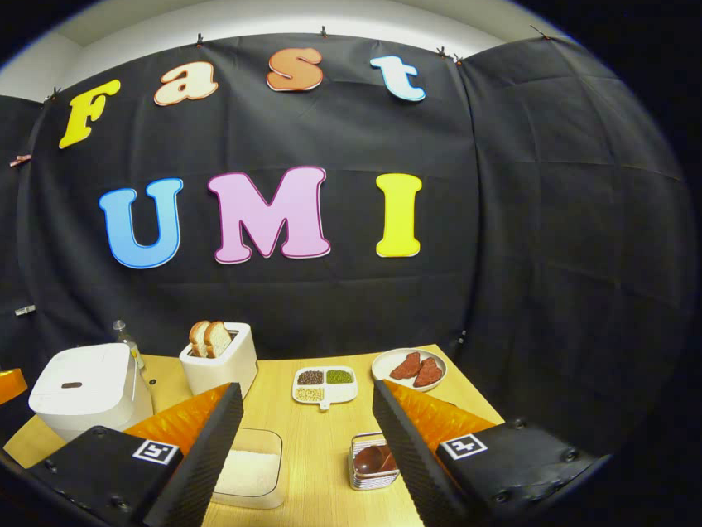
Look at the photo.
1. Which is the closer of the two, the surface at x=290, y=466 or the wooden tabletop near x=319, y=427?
The surface at x=290, y=466
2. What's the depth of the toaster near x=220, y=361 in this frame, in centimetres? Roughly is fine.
Roughly 46 cm
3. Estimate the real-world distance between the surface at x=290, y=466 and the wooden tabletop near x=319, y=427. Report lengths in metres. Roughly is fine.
Roughly 0.12 m
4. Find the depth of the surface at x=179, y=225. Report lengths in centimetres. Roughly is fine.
Roughly 67 cm
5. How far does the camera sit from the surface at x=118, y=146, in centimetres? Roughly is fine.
Roughly 54 cm
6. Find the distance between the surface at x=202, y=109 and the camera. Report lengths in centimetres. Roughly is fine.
Roughly 62 cm
